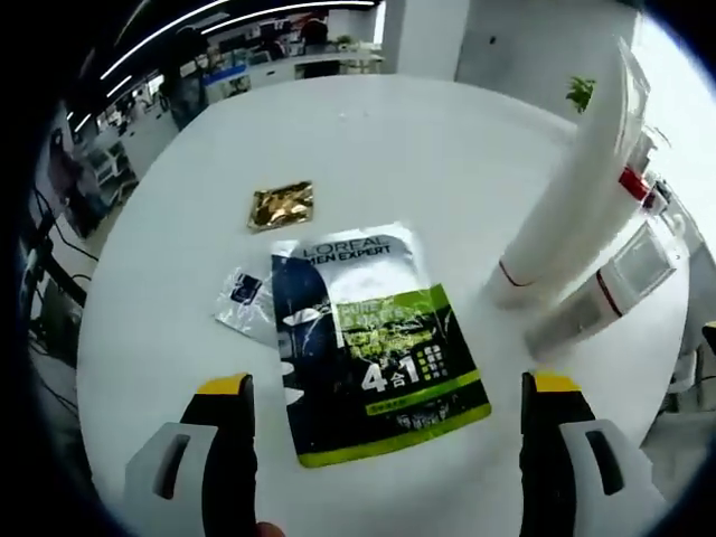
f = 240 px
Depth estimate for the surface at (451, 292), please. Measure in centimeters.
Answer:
Close to 16.5 cm.
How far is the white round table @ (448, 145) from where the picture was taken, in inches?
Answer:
Approximately 11.8 in.
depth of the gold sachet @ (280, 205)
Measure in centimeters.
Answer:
20.7 cm.
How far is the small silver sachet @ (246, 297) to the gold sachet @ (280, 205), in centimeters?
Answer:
roughly 9.9 cm
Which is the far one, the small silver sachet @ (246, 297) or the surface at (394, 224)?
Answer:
The surface at (394, 224) is farther.
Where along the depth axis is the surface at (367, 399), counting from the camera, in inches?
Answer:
Its depth is about 4.8 in.
